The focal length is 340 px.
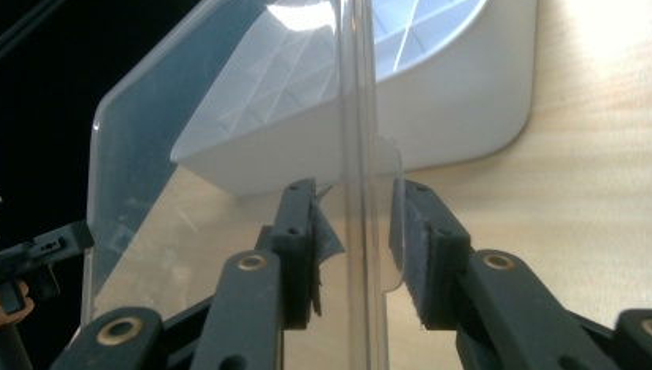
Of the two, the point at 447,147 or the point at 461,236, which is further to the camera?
the point at 447,147

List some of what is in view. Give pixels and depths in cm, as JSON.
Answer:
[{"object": "lid", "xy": [147, 166], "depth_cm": 26.4}, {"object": "tray", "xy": [430, 95], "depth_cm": 16.4}]

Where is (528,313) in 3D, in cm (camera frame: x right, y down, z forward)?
(3.3, 2.1, 5.6)

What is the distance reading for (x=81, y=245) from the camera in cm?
29.6

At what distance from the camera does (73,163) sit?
1.177 m

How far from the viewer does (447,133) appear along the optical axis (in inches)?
7.32

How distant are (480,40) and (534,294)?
0.119 metres

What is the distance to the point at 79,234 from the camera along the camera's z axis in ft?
0.973

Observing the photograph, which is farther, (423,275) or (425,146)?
(425,146)

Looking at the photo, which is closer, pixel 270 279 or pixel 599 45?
pixel 270 279

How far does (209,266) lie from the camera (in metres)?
0.206

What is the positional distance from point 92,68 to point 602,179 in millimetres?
1425

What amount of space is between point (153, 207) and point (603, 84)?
292mm

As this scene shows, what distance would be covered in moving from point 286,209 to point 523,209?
0.136 meters

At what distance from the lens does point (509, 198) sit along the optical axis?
17.6 cm

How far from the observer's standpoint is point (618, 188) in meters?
0.147

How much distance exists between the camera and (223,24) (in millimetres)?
199

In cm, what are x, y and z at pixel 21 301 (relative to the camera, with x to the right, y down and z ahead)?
(-27.1, 10.3, 30.1)
